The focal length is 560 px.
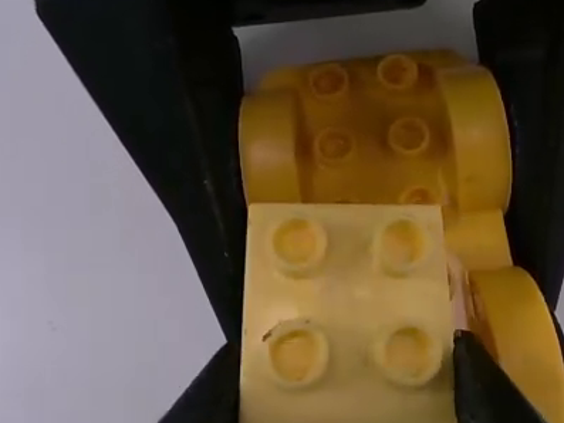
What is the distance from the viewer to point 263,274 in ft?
0.273

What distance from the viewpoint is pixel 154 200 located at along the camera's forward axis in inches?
5.85

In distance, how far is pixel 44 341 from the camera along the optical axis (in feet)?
0.465

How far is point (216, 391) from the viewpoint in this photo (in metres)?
0.077

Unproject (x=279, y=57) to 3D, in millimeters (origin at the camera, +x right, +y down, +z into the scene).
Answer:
(-1, -44, 156)

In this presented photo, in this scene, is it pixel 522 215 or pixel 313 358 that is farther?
pixel 522 215

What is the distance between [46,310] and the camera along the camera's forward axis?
144mm

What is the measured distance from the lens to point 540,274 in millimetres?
104

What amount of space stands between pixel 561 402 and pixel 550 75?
0.053 m

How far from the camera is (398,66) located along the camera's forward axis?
0.326 feet

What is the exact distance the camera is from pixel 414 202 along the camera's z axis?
98 millimetres

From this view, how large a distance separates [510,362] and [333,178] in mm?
42

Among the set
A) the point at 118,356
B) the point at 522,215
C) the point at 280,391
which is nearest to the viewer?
the point at 280,391

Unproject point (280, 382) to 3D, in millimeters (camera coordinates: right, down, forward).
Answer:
(0, 23, 77)

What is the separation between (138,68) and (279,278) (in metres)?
0.041

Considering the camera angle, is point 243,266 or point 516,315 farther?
point 243,266

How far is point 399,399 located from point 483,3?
0.083 meters

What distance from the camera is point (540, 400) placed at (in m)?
0.083

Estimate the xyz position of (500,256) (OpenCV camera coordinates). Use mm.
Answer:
(39, 8, 96)

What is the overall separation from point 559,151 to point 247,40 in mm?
97

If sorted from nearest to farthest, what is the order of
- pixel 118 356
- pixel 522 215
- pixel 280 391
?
1. pixel 280 391
2. pixel 522 215
3. pixel 118 356

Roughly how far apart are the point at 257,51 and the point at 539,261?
3.77 inches

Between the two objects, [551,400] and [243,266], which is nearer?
[551,400]
